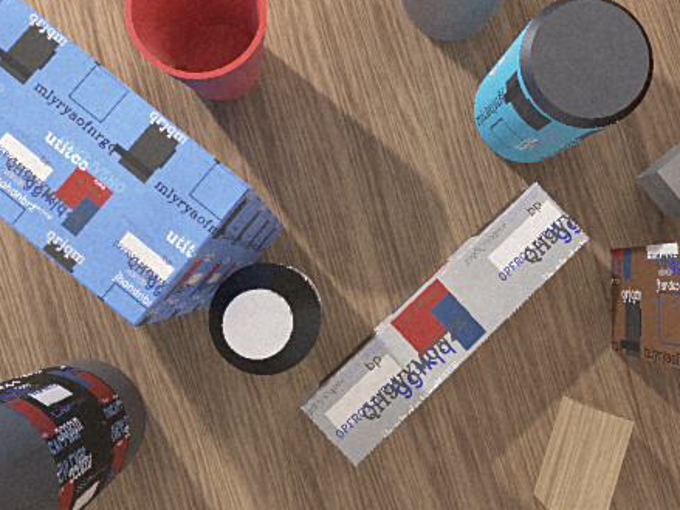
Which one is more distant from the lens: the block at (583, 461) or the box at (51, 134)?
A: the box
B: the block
B: the block

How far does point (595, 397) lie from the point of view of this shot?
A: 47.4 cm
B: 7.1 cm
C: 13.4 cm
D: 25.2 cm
A: 47.4 cm

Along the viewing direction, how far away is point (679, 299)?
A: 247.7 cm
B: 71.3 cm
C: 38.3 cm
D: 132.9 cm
C: 38.3 cm

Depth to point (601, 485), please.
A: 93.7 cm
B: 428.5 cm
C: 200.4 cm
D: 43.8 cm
D: 43.8 cm

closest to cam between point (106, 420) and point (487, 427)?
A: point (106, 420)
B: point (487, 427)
A: point (106, 420)

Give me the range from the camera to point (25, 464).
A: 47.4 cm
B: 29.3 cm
B: 29.3 cm

